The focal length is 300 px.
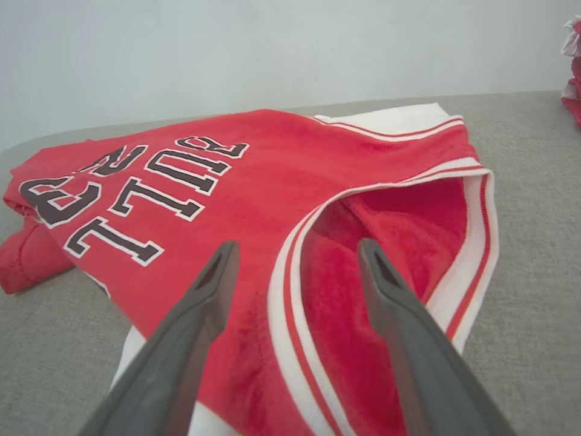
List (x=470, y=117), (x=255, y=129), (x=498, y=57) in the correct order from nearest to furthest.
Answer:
(x=255, y=129) → (x=470, y=117) → (x=498, y=57)

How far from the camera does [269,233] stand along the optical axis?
16.7 cm

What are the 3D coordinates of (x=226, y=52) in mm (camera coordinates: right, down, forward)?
(-113, -292, 550)

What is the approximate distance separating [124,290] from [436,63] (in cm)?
52.8

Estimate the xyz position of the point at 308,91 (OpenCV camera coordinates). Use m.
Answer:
(0.035, -0.228, 0.549)

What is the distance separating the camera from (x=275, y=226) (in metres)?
0.169

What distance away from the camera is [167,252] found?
0.552 ft

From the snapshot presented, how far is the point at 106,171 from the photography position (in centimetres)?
23.7

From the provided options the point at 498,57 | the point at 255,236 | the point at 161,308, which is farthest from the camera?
the point at 498,57

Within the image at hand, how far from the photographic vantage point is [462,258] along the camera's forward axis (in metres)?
0.150

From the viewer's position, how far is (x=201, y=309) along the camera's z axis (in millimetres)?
80

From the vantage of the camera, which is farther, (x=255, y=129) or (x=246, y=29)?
(x=246, y=29)

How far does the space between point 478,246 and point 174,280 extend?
0.534 feet

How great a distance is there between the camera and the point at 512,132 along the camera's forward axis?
0.243m

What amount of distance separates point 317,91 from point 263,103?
10.7cm

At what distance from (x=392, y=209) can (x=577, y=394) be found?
116 millimetres

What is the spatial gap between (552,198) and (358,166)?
12.4 cm

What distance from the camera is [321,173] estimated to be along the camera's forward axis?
0.196 meters

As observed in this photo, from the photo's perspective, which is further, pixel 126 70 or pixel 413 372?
pixel 126 70

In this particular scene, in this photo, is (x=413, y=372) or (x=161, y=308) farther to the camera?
(x=161, y=308)

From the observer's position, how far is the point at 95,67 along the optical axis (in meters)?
0.635

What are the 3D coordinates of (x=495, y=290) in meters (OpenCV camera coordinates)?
(0.103, 0.036, 0.137)

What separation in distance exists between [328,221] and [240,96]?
1.619 feet
